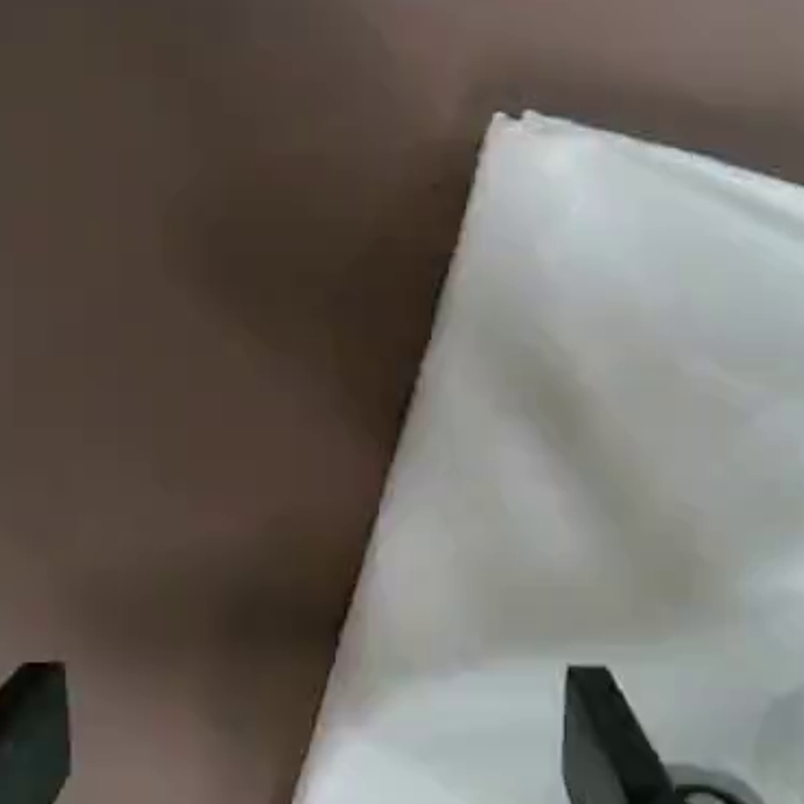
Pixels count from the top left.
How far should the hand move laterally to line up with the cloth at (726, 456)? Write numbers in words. right ninety-five millimetres
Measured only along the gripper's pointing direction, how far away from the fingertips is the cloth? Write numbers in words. fifty-five millimetres
